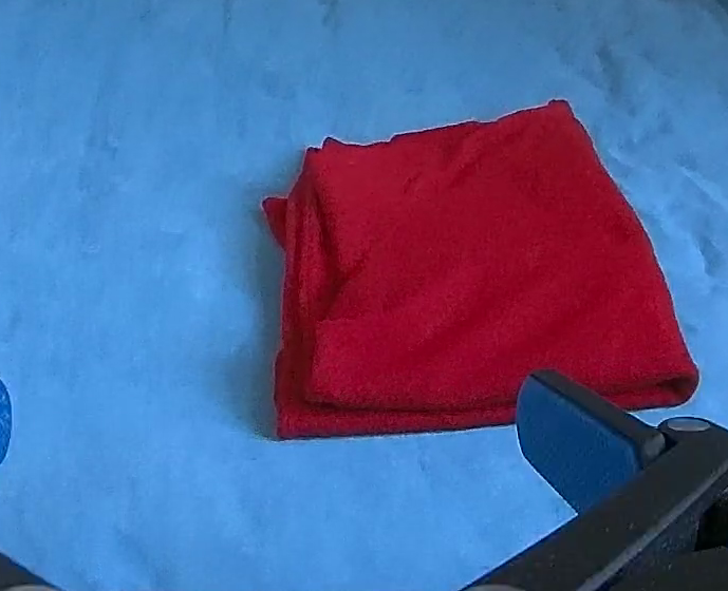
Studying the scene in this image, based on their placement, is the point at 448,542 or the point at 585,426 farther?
the point at 448,542

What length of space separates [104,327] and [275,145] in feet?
0.71

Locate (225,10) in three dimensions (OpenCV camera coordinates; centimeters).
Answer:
(-14.7, -30.9, 80.0)

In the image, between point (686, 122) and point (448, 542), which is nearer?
point (448, 542)

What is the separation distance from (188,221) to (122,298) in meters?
0.08

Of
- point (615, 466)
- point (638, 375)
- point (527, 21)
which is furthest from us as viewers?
point (527, 21)

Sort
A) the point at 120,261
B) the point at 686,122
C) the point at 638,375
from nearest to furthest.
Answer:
1. the point at 638,375
2. the point at 120,261
3. the point at 686,122

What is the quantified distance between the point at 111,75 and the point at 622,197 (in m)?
0.47

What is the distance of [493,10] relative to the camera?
2.595 ft

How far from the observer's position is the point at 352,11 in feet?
2.58

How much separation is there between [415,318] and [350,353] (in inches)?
1.75

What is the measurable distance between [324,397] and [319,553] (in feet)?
0.27

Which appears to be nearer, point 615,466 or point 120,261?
point 615,466

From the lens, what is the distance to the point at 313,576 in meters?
0.33

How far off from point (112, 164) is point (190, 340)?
21.0 centimetres

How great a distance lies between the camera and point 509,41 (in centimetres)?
73.2

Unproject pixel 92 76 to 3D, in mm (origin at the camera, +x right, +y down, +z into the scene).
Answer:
(-256, -206, 690)

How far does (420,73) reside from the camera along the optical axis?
0.68 m

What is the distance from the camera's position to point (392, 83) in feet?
2.18

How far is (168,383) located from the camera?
1.360 feet

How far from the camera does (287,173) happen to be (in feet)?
1.85

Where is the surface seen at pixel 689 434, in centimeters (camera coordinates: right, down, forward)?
(4.4, 2.0, 10.0)

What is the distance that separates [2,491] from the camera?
1.165 feet
